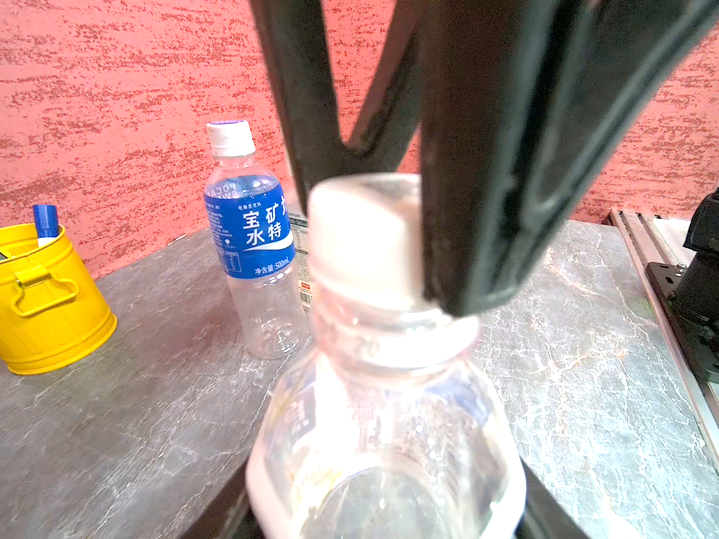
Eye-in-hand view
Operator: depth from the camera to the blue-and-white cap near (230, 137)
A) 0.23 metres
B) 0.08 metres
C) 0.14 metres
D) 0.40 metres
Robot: A) 0.23 metres
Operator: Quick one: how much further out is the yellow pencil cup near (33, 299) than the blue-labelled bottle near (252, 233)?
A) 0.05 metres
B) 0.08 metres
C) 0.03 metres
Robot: A) 0.05 metres
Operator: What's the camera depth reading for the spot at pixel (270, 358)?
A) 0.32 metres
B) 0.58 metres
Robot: A) 0.32 metres
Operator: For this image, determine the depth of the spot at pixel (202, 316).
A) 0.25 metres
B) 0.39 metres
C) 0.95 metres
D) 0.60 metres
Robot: B) 0.39 metres
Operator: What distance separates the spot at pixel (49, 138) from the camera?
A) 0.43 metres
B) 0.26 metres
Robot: A) 0.43 metres
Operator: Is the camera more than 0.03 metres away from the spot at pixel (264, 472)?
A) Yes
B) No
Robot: A) Yes
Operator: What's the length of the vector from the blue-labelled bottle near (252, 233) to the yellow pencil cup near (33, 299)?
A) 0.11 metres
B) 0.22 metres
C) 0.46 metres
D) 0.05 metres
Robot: B) 0.22 metres
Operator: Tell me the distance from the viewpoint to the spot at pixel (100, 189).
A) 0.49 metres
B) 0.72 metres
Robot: A) 0.49 metres
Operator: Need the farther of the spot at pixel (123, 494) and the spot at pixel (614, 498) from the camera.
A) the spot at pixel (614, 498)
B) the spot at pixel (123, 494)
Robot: B) the spot at pixel (123, 494)
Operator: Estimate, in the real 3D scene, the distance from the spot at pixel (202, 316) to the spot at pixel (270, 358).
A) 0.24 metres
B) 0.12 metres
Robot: B) 0.12 metres
